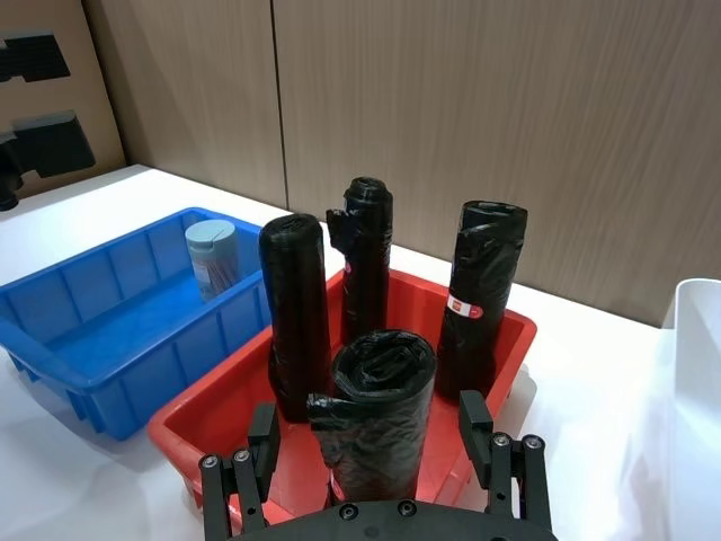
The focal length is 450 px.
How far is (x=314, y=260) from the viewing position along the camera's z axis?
284 mm

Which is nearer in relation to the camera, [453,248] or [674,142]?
[674,142]

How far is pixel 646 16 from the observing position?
358mm

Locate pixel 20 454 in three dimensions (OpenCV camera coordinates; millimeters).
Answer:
(-252, 137, 328)

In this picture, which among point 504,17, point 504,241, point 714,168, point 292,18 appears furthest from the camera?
point 292,18

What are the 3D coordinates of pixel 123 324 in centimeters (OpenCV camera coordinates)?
(-24.0, 5.4, 45.0)

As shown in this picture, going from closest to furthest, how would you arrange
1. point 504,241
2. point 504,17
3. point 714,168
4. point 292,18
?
1. point 504,241
2. point 714,168
3. point 504,17
4. point 292,18

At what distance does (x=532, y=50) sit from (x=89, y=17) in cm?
71.1

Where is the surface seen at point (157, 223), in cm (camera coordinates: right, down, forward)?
(-22.2, -5.2, 48.8)

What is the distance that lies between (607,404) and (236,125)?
596 mm

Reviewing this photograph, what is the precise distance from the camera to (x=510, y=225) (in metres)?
0.299

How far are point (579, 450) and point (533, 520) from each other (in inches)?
10.55

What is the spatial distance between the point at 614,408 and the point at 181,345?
0.364 metres

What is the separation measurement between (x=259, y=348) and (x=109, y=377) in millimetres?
101

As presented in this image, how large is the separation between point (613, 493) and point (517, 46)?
38.8cm

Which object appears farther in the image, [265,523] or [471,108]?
[471,108]

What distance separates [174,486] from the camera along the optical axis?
1.009 ft

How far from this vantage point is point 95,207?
0.694 metres

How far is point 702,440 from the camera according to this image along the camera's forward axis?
0.345 metres

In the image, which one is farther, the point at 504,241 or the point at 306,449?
the point at 306,449

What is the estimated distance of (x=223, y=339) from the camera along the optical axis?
391 millimetres

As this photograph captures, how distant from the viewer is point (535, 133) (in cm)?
44.5

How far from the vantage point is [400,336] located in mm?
198
